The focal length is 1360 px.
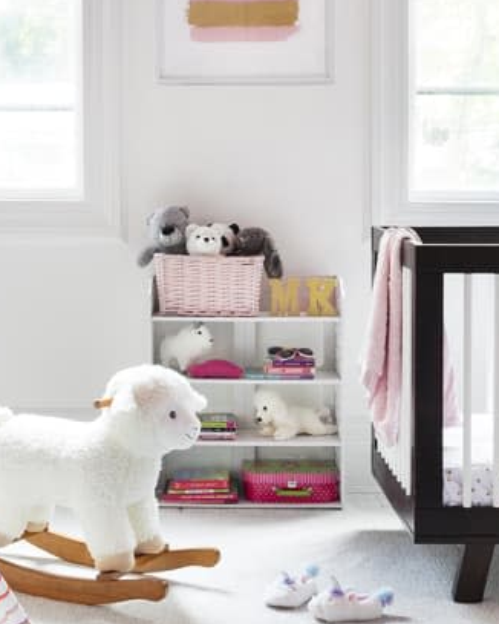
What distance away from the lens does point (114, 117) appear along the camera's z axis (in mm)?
4008

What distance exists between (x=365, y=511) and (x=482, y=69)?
1.36 meters

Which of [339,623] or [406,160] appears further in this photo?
[406,160]

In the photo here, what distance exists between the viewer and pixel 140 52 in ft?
13.1

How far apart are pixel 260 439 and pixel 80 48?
1270 millimetres

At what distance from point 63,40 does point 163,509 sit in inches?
55.8

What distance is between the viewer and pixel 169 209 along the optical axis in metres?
3.90

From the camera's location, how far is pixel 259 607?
3022 millimetres

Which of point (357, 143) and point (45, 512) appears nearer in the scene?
point (45, 512)

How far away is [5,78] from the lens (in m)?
4.07

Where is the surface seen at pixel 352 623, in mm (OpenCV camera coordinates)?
(214, 647, 2935)

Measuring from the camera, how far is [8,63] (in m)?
4.06

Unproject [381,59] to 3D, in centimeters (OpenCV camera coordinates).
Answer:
(39, -75, 402)

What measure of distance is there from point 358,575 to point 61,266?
1357 mm

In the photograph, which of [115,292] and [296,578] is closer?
[296,578]

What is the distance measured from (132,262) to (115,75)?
560 mm

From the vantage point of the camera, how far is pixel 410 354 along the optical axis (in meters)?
3.04

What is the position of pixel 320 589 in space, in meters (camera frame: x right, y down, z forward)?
(0.15, 0.61, 3.08)

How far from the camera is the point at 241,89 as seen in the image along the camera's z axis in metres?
4.03

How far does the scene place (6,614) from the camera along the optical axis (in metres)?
2.62

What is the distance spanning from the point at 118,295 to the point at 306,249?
58 cm
